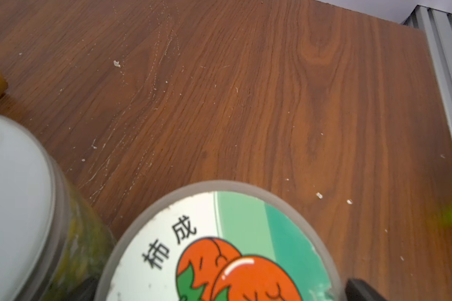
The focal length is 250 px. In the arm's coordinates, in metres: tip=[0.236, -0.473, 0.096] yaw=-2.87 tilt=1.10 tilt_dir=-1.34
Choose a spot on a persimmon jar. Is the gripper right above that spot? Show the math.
Persimmon jar: at (219, 270)
Where the gripper would land: (221, 283)
Error right in the picture ≈ -0.003 m
Error up in the picture ≈ 0.000 m
Picture right, in the arm's axes = (cos(yaw), sin(yaw)) = (cos(-2.87), sin(-2.87)) = (-0.963, -0.268)
Picture up, in the arm's axes = (-sin(yaw), cos(yaw)) = (0.268, -0.963)
Move = error right × picture right + error up × picture up = -0.003 × (-0.963, -0.268) + 0.000 × (0.268, -0.963) = (0.003, 0.001) m
Target = tip + move = (0.236, -0.473) + (0.003, 0.001) = (0.239, -0.472) m
Distance to move = √(0.003² + 0.001²) = 0.003 m
Lined up (within 0.02 m)? 0.003 < 0.02, so yes
